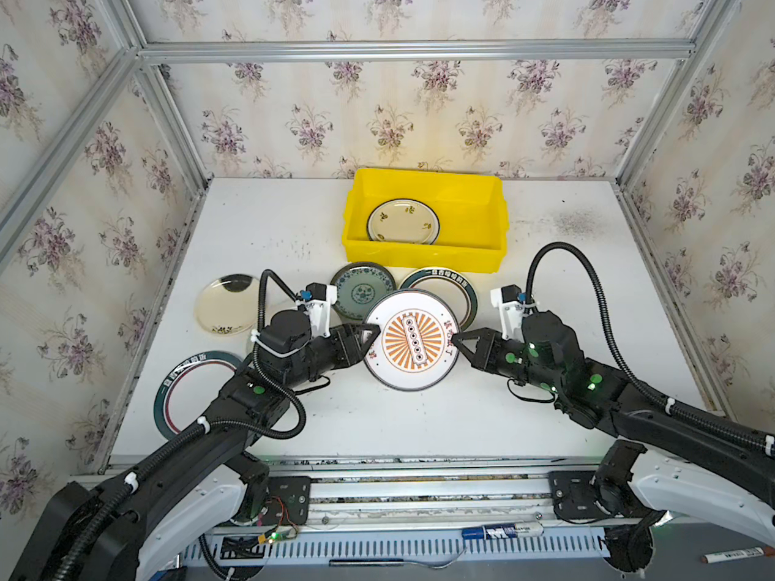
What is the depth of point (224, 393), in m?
0.594
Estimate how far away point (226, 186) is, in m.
1.239
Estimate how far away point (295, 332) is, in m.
0.630
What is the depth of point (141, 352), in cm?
95.6
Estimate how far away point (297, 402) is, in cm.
61.9
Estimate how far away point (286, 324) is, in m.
0.640
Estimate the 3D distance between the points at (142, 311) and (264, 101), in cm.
56.9
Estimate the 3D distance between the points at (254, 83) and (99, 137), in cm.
36.3
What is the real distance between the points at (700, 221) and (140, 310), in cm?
126.9
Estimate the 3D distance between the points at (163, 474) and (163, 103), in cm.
84.9
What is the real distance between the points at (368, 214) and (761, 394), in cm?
87.9
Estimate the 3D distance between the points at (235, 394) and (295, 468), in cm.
28.3
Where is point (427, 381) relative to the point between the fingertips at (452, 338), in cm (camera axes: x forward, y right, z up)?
-3.1, -4.6, -6.5
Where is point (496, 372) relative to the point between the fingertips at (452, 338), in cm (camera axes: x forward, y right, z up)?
-7.5, 6.2, -3.5
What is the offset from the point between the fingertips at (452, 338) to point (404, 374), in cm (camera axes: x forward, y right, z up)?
-1.5, -8.4, -5.9
